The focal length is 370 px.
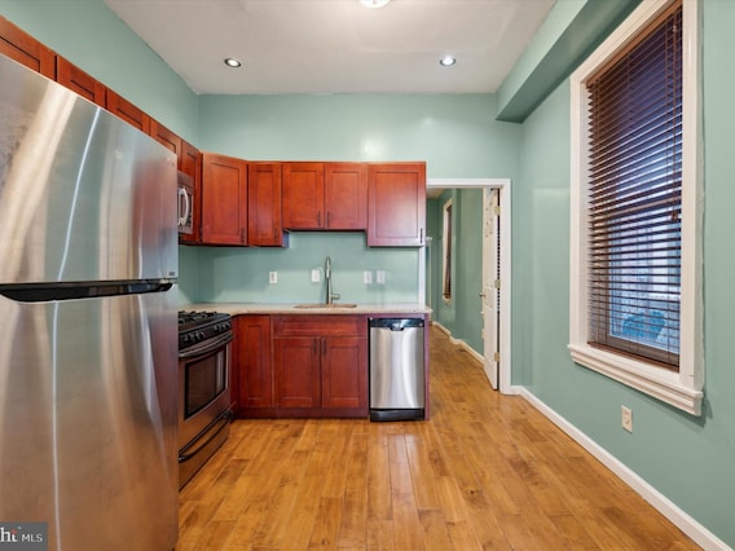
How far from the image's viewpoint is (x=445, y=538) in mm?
1664

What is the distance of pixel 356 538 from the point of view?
1670 millimetres

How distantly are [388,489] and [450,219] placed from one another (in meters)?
5.59

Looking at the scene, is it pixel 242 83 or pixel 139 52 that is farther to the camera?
pixel 242 83

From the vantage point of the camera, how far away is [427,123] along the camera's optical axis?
3.63 m

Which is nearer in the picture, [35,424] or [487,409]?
[35,424]

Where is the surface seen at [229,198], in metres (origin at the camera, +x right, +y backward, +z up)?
(-1.20, -3.25, 0.67)

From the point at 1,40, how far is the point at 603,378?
3436 millimetres

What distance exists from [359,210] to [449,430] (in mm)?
1973

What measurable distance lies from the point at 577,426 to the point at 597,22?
2.63 meters

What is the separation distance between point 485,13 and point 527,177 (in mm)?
1479

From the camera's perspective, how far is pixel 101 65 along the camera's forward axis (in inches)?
94.7

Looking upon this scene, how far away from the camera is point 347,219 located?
3.33m

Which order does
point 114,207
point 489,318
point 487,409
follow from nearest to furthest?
point 114,207, point 487,409, point 489,318

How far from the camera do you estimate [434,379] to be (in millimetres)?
4200

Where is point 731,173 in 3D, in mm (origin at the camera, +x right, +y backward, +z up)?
(1479, -1476, 412)

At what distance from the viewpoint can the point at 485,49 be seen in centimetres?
291

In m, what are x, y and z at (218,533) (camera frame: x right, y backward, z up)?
(-0.69, -1.72, -1.19)

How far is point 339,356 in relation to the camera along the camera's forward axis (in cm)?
304

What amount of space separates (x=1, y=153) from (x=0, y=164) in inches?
1.1

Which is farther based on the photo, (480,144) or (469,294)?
(469,294)

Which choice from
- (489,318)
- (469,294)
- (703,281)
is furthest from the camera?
(469,294)

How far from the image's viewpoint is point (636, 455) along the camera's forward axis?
2019 millimetres
